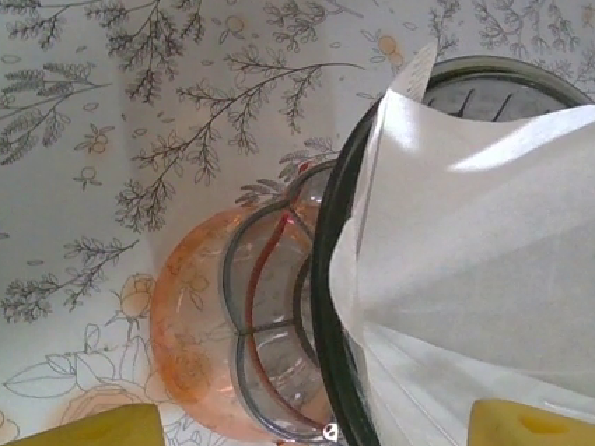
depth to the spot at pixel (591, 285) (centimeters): 11.3
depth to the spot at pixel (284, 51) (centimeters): 29.2
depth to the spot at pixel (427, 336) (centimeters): 10.1
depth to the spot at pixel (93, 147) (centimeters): 24.1
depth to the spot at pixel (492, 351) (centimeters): 10.4
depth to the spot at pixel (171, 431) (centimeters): 23.3
